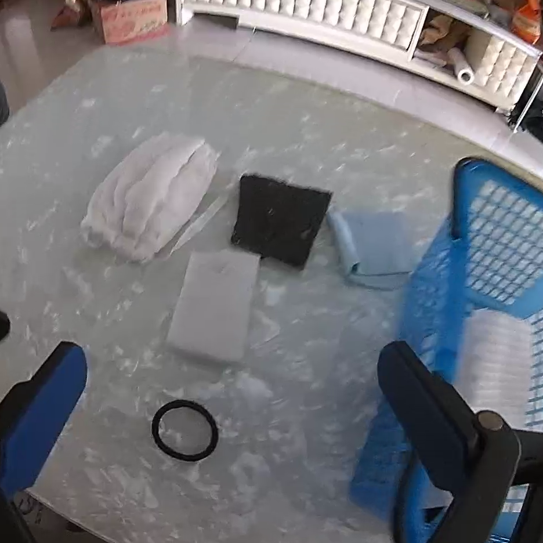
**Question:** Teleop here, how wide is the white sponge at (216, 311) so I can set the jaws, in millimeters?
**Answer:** 56

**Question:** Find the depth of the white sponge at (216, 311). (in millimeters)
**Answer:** 263

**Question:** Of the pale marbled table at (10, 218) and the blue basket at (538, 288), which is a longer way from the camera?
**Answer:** pale marbled table

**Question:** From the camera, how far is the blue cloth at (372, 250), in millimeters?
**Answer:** 309

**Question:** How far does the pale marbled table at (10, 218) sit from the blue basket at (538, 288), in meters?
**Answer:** 0.519

